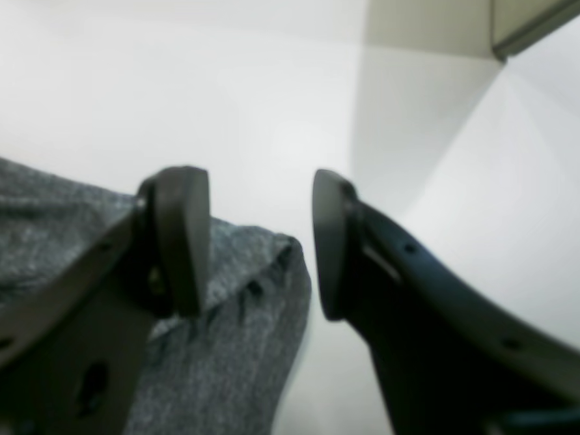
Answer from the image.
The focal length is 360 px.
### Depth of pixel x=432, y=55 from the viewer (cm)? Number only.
35.0

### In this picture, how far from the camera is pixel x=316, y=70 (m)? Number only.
0.282

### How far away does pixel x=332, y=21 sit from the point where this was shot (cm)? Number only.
30.2

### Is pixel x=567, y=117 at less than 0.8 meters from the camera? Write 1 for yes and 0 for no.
1

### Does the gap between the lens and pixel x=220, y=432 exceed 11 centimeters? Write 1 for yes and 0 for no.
1

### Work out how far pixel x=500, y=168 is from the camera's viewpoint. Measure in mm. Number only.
359

